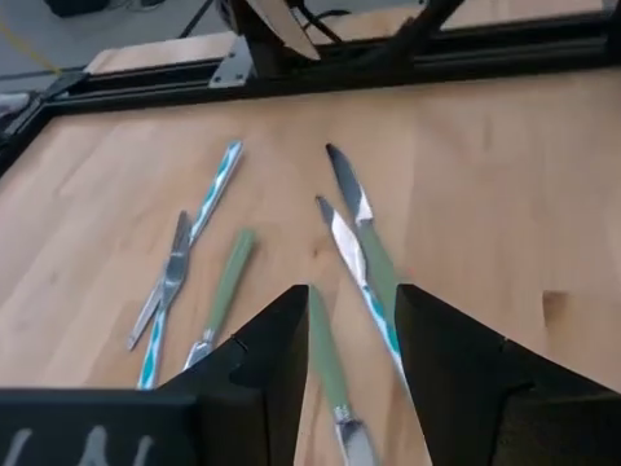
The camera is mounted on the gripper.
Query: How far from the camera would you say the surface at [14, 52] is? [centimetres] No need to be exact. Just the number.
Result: 365
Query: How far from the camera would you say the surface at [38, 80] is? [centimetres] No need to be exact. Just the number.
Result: 314
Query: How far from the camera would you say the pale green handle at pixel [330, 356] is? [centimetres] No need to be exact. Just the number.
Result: 29
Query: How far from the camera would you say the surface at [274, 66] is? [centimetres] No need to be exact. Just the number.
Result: 50
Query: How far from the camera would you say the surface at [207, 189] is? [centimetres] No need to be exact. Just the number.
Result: 44
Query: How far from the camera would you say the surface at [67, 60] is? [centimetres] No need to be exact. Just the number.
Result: 323
